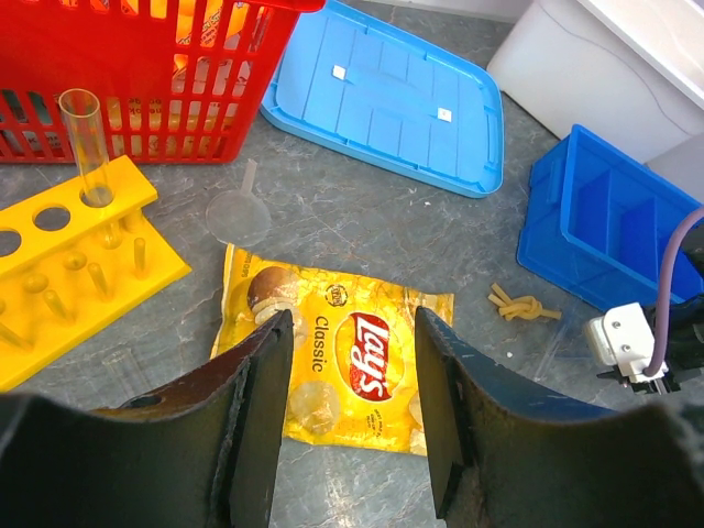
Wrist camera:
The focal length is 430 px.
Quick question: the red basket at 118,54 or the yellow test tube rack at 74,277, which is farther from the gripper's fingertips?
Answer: the yellow test tube rack
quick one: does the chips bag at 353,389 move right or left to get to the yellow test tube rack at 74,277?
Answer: left
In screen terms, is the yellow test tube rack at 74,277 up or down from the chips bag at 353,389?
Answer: up
